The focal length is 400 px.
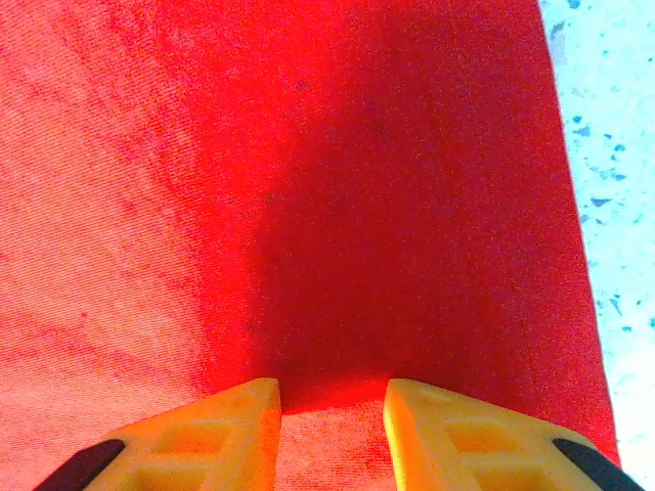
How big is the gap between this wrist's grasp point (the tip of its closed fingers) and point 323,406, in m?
0.004

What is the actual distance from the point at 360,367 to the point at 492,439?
0.030m

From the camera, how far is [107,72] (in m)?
0.080

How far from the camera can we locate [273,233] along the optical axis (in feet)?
0.277

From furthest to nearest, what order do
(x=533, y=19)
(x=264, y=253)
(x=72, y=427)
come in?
(x=72, y=427) > (x=264, y=253) > (x=533, y=19)

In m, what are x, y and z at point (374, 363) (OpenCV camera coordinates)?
(0.010, 0.025, 0.089)

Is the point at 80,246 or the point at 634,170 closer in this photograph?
the point at 634,170

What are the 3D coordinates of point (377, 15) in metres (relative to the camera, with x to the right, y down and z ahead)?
(0.008, -0.041, 0.069)

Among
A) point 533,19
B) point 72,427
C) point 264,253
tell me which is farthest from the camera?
point 72,427

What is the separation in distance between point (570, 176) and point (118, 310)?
102 millimetres

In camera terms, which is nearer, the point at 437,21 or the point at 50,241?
the point at 437,21

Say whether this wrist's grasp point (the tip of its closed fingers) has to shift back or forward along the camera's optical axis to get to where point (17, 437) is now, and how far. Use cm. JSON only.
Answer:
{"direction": "forward", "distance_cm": 2.2}

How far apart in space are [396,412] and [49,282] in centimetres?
8.7

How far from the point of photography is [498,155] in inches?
2.88

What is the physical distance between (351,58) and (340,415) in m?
0.077

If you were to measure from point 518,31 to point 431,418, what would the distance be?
0.068 metres

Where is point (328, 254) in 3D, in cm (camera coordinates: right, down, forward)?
(0.0, 0.1, 8.4)

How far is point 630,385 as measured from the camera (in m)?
0.082

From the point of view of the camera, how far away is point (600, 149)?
0.071 m

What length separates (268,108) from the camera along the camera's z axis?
0.253 feet

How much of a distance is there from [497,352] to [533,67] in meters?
0.055

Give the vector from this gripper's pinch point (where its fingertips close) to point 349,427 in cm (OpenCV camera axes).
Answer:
(0.3, 0.8, 0.2)

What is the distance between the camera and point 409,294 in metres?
0.083

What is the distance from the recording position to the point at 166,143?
8.2cm

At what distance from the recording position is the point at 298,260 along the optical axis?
3.35 inches

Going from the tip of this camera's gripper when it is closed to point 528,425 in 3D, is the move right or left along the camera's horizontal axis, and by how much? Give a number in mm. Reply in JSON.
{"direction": "right", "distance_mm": 32}

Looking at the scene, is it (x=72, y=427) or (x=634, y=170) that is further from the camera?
(x=72, y=427)
